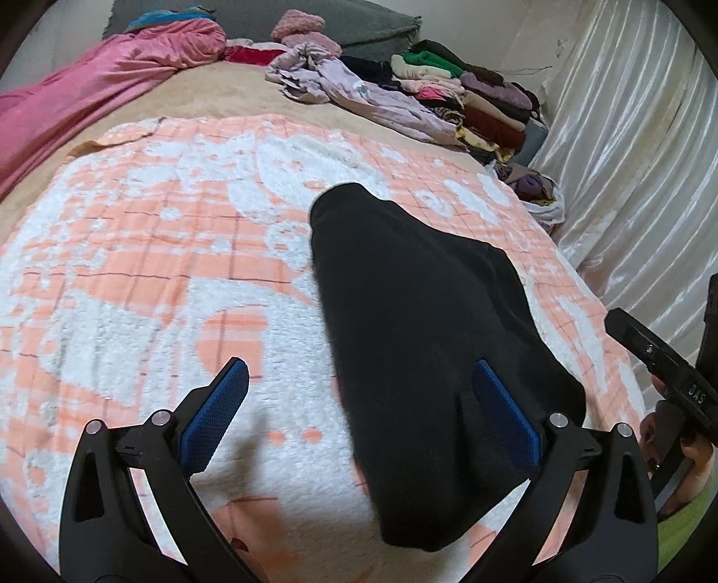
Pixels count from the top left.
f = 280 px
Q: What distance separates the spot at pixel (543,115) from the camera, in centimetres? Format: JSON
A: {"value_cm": 137.4}
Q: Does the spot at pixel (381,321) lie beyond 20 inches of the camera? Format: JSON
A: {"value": false}
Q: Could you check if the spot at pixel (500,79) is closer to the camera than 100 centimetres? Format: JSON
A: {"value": false}
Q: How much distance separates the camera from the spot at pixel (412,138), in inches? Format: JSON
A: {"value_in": 26.5}
